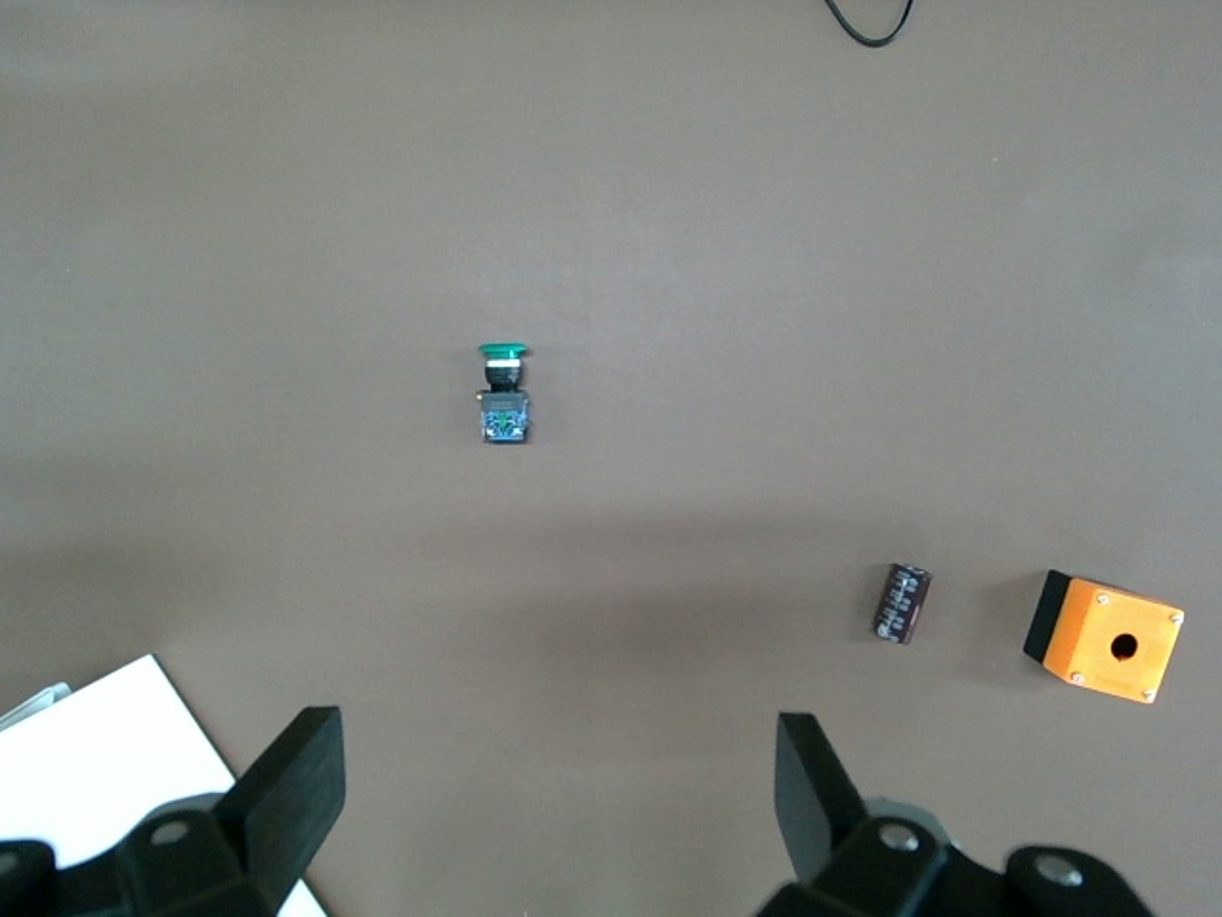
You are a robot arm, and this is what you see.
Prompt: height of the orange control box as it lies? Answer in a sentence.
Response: Its top is 6.1 centimetres up.

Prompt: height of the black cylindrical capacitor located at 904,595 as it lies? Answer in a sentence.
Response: I'd say 2.6 centimetres.

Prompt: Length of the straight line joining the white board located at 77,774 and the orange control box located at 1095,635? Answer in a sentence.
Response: They're about 77.4 centimetres apart.

